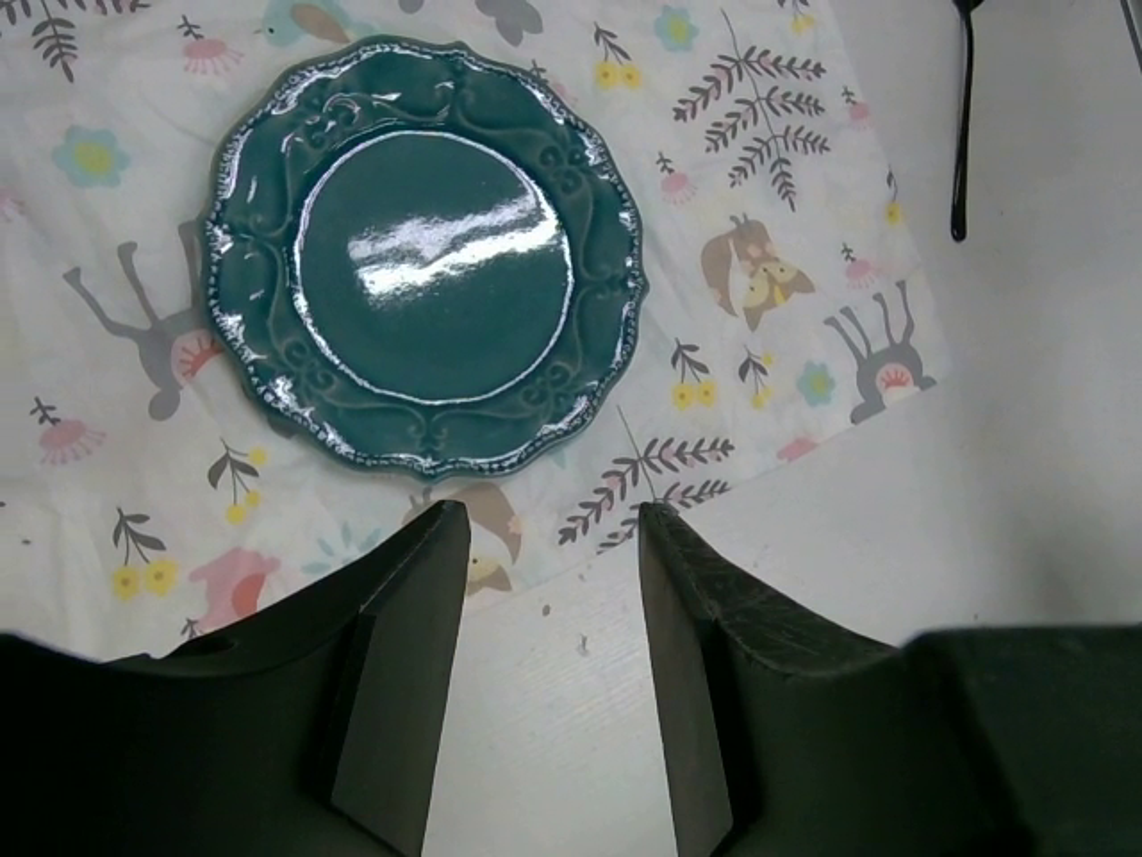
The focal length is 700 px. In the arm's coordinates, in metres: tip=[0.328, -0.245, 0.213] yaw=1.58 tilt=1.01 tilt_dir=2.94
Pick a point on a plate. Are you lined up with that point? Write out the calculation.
Plate: pixel (425, 284)
Spot straight below the gripper: (435, 506)
Gap right in the picture: about -0.007 m
Gap up in the picture: about 0.105 m
Picture right, in the arm's axes = (cos(yaw), sin(yaw)) = (cos(1.58), sin(1.58)) = (-0.009, 1.000)
Picture up, in the arm's axes = (-sin(yaw), cos(yaw)) = (-1.000, -0.009)
Move = gap right * picture right + gap up * picture up = -0.007 * (-0.009, 1.000) + 0.105 * (-1.000, -0.009) = (-0.105, -0.008) m
New position = tip + move = (0.328, -0.245) + (-0.105, -0.008) = (0.223, -0.253) m
Length of the move = sqrt((-0.105)^2 + (-0.008)^2) = 0.105 m
Lined up (within 0.02 m)? 0.105 >= 0.02, so no
